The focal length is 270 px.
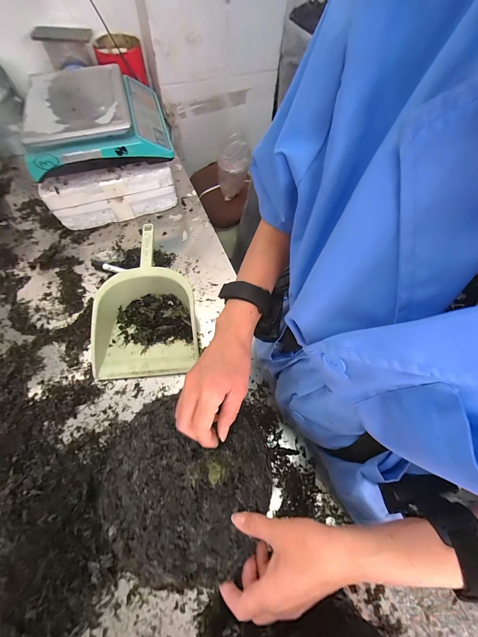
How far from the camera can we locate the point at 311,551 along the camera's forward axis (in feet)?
0.775

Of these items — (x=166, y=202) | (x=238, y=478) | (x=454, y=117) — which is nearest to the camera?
(x=454, y=117)

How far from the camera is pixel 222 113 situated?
1.007 m

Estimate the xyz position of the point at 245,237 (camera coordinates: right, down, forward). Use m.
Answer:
(0.023, -0.303, 0.998)

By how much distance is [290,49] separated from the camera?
913 millimetres

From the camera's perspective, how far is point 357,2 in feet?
0.495

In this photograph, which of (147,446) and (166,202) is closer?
(147,446)

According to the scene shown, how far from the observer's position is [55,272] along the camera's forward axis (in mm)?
689

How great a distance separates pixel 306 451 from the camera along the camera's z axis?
521 millimetres

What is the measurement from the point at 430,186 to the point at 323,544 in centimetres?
28.9

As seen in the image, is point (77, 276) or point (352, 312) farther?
point (77, 276)

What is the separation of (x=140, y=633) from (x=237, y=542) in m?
0.300

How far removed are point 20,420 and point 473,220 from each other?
71.3 cm

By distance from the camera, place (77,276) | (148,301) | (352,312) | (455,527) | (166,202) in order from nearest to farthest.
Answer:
1. (352,312)
2. (455,527)
3. (148,301)
4. (77,276)
5. (166,202)

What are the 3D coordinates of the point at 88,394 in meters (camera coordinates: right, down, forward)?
(-0.309, 0.155, 0.544)

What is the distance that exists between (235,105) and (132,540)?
128.1 cm

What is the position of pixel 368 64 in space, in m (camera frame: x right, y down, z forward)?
(0.078, -0.153, 0.160)

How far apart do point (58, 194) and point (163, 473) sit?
2.235 feet

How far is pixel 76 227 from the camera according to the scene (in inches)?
29.72

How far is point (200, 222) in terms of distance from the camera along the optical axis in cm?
78.6

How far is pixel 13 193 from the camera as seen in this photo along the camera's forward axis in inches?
32.52

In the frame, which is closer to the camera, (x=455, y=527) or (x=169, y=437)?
(x=455, y=527)

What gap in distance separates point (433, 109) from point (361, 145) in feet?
0.192
